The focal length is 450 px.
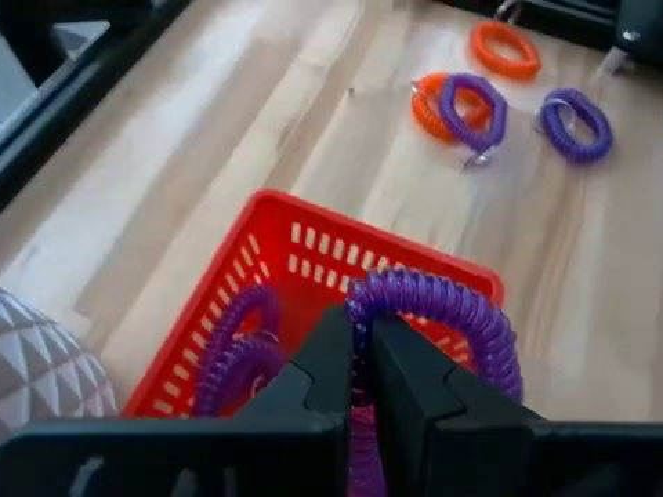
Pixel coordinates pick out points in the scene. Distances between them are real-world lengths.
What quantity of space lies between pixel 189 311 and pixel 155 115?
0.573 feet

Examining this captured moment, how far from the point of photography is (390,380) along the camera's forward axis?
7.8 centimetres

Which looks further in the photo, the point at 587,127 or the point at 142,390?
the point at 587,127

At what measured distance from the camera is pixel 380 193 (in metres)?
0.277

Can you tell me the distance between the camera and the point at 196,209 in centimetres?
26.1

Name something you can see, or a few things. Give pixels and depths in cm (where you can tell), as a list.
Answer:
- red basket (296, 267): 23.1 cm
- purple spring keychain (439, 316)

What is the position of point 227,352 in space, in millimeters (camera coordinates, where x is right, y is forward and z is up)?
(-43, 182, -43)

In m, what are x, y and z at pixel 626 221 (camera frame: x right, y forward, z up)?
(0.184, 0.280, 0.017)

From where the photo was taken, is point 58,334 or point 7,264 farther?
point 7,264

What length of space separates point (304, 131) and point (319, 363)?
0.798ft

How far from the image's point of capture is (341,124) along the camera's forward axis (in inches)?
11.91

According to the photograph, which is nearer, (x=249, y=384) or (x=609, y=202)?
(x=249, y=384)

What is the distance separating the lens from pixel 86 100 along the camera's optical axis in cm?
28.6

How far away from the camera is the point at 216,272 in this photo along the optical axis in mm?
184

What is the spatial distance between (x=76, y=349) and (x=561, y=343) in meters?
0.234

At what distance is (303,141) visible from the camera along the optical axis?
0.960 feet

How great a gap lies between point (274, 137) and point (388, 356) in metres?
0.237

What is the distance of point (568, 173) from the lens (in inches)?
11.68
